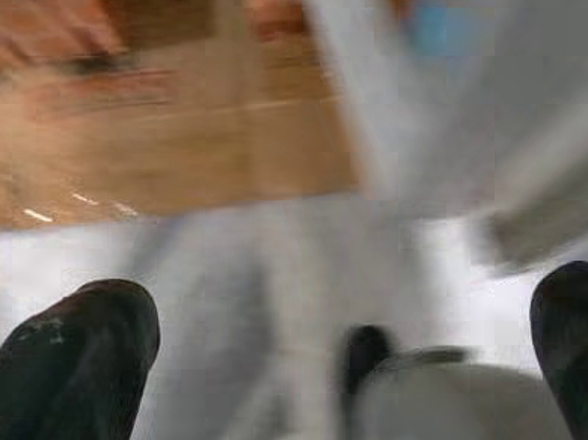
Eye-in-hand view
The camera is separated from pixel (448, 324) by 0.679 m.
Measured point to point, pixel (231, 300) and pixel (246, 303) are 0.018 m apart.
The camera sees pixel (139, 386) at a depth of 0.087 m.
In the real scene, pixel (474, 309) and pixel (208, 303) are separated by 0.300 m, point to point.
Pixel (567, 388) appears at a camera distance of 0.084 m.
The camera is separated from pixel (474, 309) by 0.681 m.
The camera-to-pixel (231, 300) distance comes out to 0.701 m.
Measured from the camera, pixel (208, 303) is 0.702 m away.
